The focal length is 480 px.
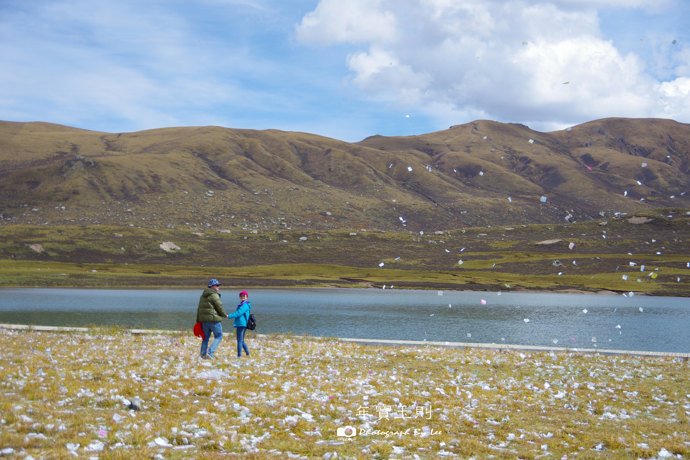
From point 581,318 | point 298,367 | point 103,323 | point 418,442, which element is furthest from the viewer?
point 581,318

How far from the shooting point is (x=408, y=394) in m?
13.1

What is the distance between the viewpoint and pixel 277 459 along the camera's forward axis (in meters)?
7.79

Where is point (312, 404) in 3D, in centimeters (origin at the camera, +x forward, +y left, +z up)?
(1135, 77, -412)

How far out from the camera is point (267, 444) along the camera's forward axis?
8.48 metres

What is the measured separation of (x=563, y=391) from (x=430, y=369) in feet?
16.2

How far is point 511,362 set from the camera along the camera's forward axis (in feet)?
65.8

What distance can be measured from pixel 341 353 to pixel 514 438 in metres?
12.3

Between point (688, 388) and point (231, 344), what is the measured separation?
1809cm

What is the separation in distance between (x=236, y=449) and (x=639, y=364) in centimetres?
1863

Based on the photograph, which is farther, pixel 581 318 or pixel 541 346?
pixel 581 318

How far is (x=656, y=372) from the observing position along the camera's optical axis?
18188 millimetres

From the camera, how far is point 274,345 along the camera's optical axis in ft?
76.5

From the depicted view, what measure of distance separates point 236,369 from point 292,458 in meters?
8.19

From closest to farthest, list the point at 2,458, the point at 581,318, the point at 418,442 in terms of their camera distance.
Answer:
the point at 2,458
the point at 418,442
the point at 581,318

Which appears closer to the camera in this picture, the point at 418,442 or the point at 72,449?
the point at 72,449

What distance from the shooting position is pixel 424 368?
59.1 ft

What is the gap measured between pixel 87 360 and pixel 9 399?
5867mm

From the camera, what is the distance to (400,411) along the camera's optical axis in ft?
36.9

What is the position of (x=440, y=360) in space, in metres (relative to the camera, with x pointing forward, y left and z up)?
(20.17, -4.00, -5.45)

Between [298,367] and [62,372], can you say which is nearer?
[62,372]

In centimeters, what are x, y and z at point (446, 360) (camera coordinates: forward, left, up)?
(2020, -425, -546)

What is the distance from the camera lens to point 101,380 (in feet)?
41.0
